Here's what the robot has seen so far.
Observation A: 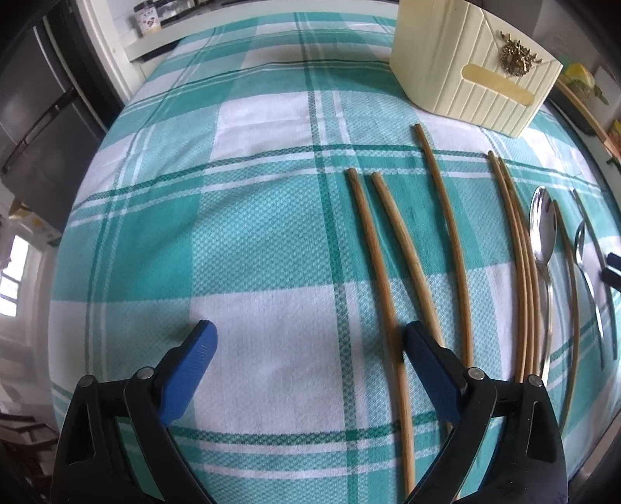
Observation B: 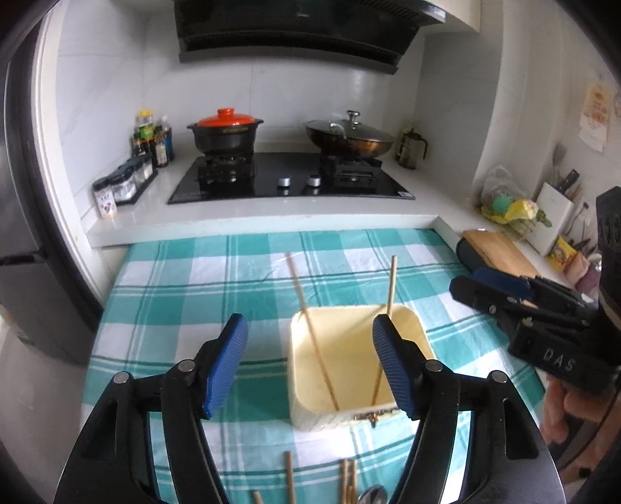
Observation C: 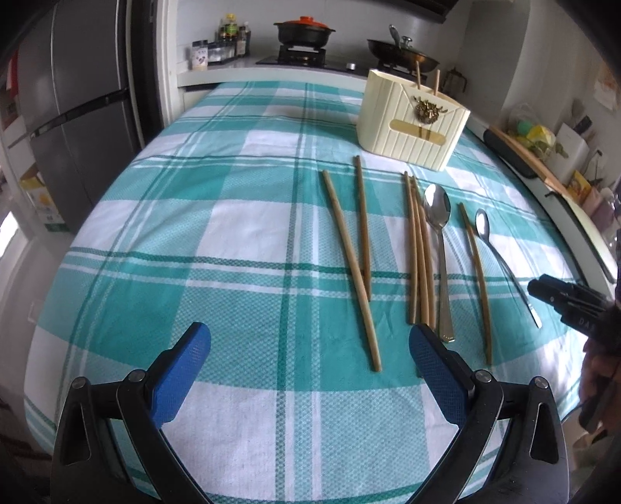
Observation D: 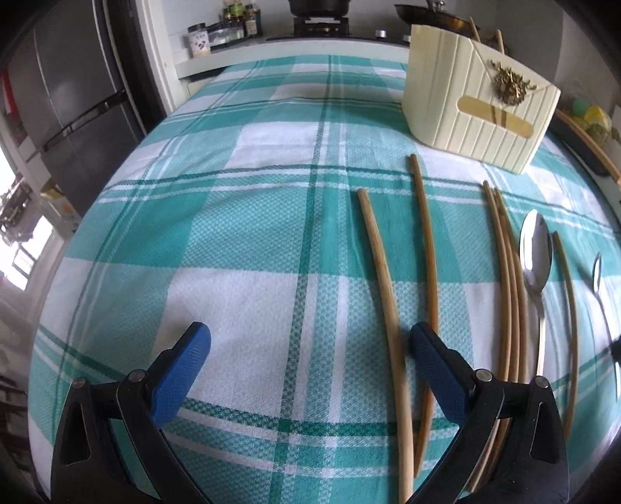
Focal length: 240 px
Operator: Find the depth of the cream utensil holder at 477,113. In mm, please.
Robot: 153
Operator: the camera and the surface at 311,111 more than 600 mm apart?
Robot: no
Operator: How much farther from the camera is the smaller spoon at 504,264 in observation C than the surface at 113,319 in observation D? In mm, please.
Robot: 117
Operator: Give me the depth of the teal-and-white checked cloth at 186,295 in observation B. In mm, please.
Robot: 420
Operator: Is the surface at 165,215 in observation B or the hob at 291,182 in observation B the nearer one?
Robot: surface at 165,215 in observation B
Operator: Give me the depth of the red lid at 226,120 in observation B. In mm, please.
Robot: 609
